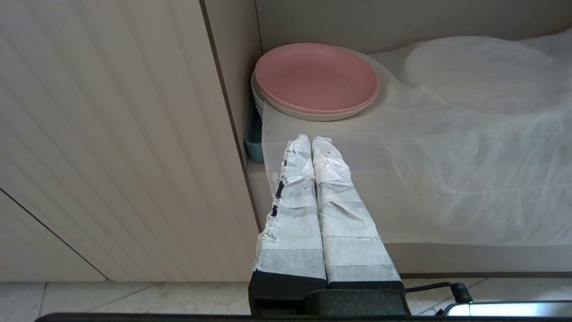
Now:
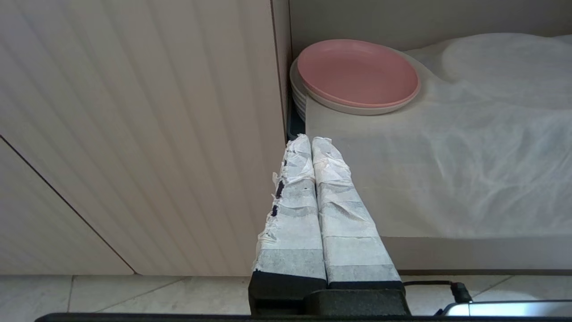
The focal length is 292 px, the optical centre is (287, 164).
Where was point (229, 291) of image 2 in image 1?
[202, 296]
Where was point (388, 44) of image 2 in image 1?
[359, 48]
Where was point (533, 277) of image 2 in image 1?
[507, 279]
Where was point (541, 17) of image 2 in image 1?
[508, 21]
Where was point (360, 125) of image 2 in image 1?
[316, 131]
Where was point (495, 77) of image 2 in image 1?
[457, 82]
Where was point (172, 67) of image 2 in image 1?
[111, 77]
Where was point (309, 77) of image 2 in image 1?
[268, 83]
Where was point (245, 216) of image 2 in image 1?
[208, 223]
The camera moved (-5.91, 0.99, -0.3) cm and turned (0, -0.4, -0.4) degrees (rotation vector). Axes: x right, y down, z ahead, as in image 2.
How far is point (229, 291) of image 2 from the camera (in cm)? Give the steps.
In image 1: (202, 296)
Lens distortion: small
With the camera's turn undone = (202, 296) rotated by (0, 0.4, 0.4) degrees = (203, 295)
Parallax in x = 203 - 229 = -26 px
Pixels from centre = 203 - 287 = -84 px
Depth = (focal length * move right - pixels from centre * move ahead) / parallax = (292 * (-5.91) - (-84) * (-0.3)) / (-26) = (-1725.72 - 25.2) / (-26) = -1750.92 / (-26) = 67.3 cm
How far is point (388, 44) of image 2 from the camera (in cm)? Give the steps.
In image 1: (359, 48)
Lens distortion: small
With the camera's turn undone = (359, 48) rotated by (0, 0.4, 0.4) degrees = (362, 48)
Parallax in x = 362 - 388 = -26 px
Pixels from centre = 362 - 287 = 75 px
Depth = (focal length * move right - pixels from centre * move ahead) / parallax = (292 * (-5.91) - 75 * (-0.3)) / (-26) = (-1725.72 - (-22.5)) / (-26) = -1703.22 / (-26) = 65.5 cm
